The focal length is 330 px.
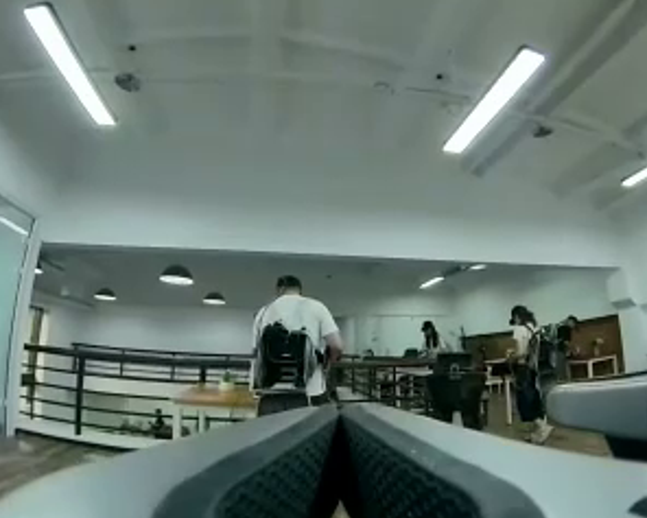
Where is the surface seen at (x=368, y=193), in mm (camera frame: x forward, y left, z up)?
(3837, -533, 781)

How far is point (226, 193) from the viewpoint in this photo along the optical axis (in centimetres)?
356.3

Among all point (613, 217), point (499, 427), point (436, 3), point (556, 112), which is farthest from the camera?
point (613, 217)

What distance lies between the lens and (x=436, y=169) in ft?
13.39

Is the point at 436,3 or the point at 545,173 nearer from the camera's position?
the point at 436,3

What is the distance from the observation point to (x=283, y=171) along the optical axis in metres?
3.74

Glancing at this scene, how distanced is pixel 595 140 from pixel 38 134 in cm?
655.7

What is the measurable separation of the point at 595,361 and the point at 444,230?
3862 mm

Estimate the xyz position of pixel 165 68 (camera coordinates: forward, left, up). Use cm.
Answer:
(284.6, 160.2, 190.1)

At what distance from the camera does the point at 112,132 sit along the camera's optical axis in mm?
3422

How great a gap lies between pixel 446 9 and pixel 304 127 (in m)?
2.04

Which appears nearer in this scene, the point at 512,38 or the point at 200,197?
the point at 512,38

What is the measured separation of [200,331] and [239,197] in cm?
269.5

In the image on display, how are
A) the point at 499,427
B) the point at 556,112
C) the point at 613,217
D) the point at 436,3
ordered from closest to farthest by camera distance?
the point at 436,3 → the point at 556,112 → the point at 499,427 → the point at 613,217

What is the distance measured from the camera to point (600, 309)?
470.4 centimetres

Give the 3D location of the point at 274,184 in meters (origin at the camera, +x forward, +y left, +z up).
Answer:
(3.677, 0.562, 0.848)

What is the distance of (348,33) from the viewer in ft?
8.46

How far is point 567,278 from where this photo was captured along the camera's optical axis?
514.4cm

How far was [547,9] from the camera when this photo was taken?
2.04m

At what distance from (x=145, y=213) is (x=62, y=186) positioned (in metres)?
1.18

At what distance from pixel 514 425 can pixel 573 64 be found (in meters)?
4.24

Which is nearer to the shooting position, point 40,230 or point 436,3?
point 436,3

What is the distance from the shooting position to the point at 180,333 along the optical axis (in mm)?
5117
